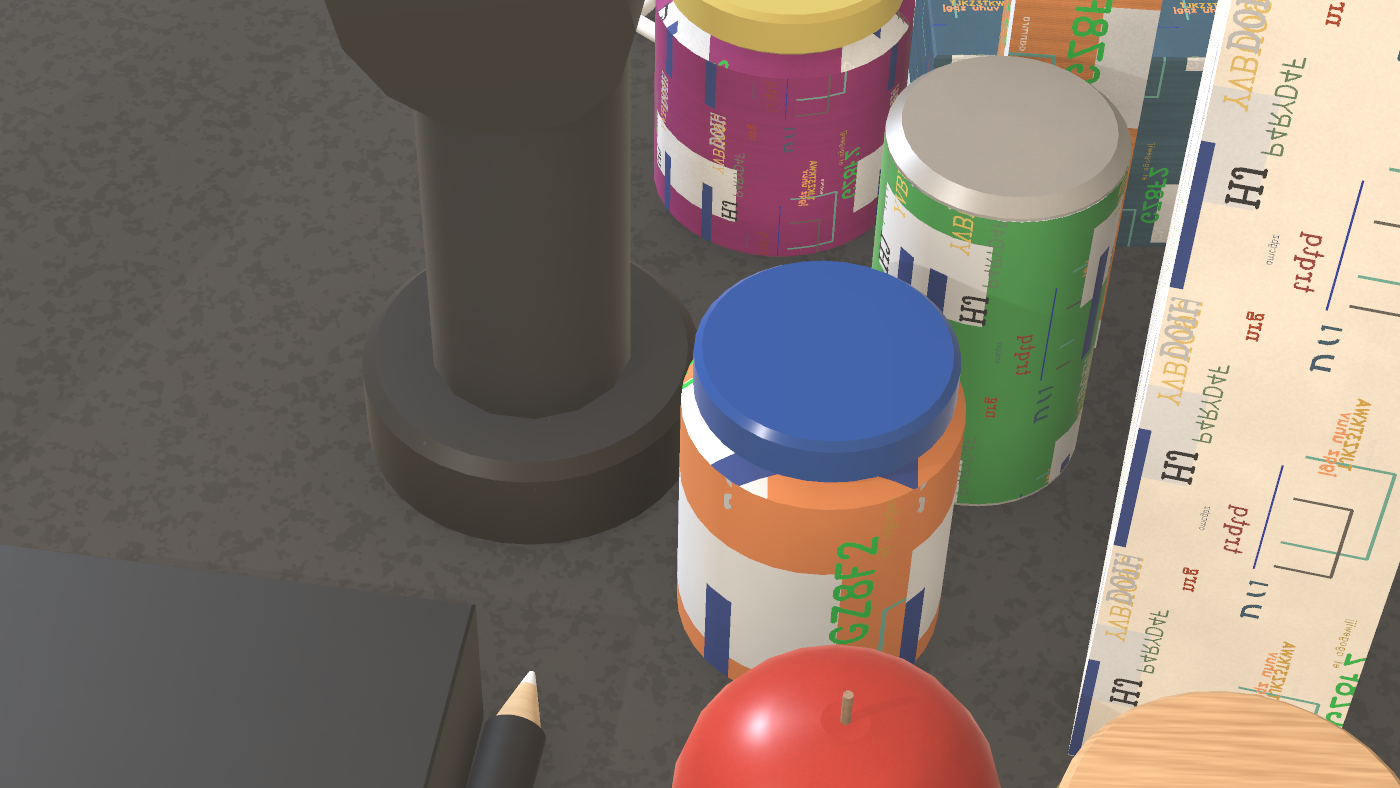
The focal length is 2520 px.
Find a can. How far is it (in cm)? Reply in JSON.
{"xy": [1007, 249], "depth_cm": 66.2}
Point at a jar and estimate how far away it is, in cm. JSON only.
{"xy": [817, 466], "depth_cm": 62.0}
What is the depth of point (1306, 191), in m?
0.525
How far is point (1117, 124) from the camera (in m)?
0.675
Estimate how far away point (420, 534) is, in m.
0.731
